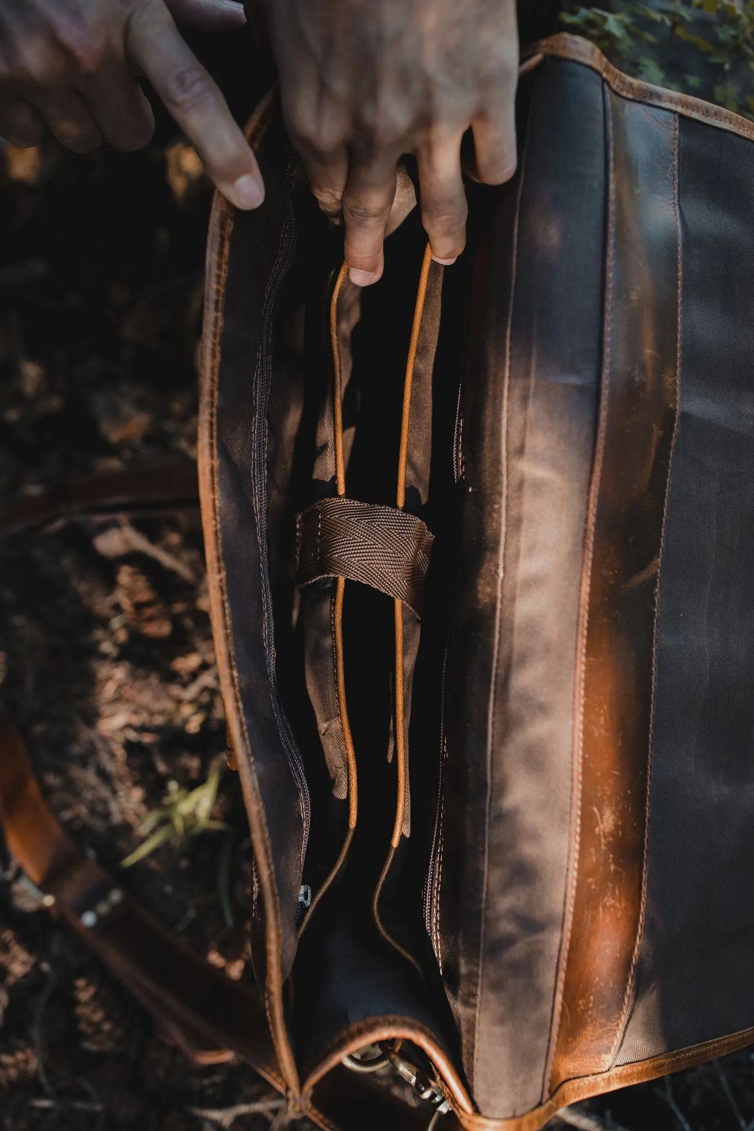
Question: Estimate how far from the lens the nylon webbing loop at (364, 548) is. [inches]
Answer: 15

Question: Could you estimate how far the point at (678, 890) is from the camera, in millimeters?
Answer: 415

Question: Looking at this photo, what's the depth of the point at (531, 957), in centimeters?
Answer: 38

